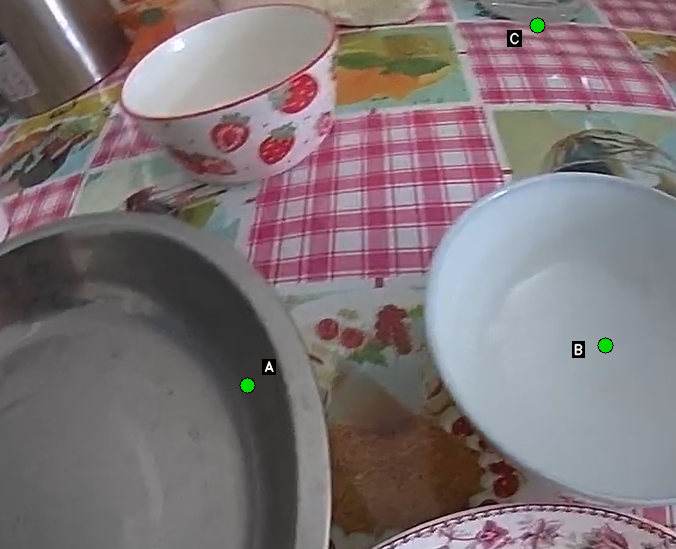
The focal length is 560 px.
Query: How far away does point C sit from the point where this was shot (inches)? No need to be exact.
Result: Looks like 14in.
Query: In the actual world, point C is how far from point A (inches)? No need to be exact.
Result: I get 14in.
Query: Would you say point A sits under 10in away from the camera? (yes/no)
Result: Yes
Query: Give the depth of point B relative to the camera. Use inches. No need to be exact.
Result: Approximately 7in.
